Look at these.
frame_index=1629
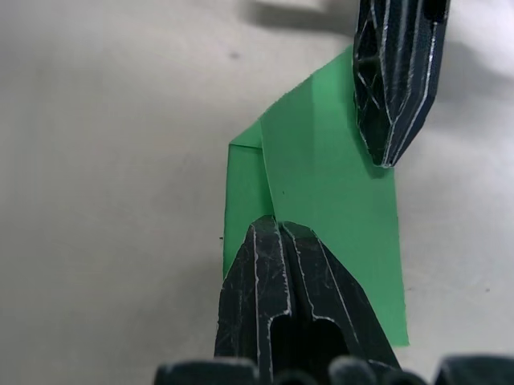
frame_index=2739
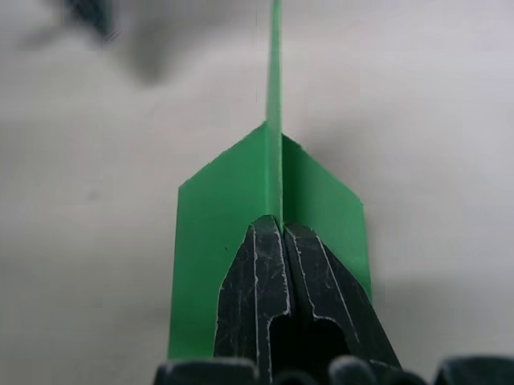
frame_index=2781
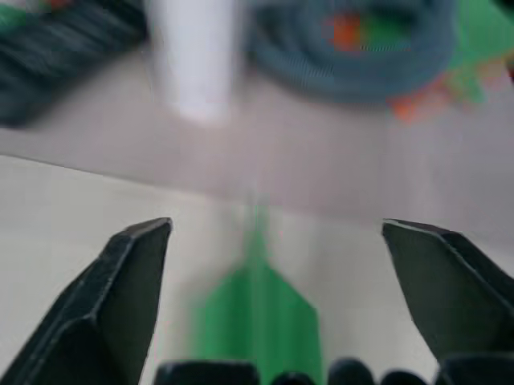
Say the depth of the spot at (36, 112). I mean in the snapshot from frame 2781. About 0.223 m
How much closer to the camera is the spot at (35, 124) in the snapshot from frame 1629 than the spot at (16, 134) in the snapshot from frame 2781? 0.121 m
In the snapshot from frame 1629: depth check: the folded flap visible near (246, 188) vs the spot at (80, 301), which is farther The folded flap visible near (246, 188)
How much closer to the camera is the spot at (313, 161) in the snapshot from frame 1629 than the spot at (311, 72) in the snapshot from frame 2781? 0.134 m
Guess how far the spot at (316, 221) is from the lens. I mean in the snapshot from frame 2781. About 0.209 m
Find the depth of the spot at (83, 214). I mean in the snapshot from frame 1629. About 0.093 m
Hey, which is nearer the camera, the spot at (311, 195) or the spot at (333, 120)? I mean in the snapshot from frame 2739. The spot at (311, 195)
